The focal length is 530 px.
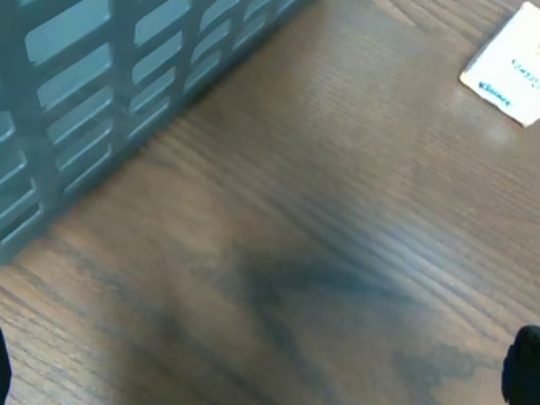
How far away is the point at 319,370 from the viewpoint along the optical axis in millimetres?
251

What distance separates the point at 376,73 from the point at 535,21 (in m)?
0.113

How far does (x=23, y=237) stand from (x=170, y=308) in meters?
0.074

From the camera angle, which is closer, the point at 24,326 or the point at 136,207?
the point at 24,326

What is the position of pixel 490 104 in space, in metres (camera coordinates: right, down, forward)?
(0.143, -0.064, 0.340)

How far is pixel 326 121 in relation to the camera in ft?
1.013

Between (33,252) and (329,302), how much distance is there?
0.145m

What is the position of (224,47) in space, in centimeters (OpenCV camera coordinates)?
(-2.2, -7.5, 24.8)

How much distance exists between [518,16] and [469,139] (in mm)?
93

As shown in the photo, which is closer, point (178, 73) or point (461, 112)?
point (178, 73)

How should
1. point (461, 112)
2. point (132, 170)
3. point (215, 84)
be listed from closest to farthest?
point (132, 170)
point (215, 84)
point (461, 112)

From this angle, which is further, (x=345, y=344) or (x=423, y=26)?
(x=423, y=26)

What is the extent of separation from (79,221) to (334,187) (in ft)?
0.443

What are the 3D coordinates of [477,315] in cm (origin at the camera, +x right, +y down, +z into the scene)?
(10.8, 5.8, 27.8)

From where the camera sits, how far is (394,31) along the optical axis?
35.0 centimetres

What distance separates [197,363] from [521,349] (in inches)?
6.79

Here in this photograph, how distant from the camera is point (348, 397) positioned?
9.79 inches

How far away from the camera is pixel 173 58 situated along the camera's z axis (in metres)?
0.206

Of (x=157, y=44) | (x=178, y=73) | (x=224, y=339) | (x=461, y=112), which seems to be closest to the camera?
(x=157, y=44)

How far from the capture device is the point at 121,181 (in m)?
0.268

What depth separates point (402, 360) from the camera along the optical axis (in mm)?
261

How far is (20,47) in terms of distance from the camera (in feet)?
0.411

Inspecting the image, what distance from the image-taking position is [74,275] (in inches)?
9.66
